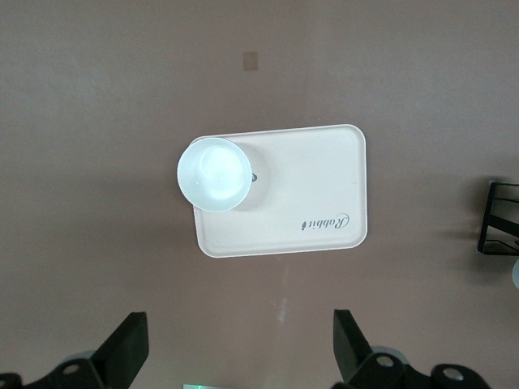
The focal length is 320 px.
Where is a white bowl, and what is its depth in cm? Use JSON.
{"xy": [213, 172], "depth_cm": 53.3}
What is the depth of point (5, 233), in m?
0.58
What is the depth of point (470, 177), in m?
0.55
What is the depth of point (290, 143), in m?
0.54
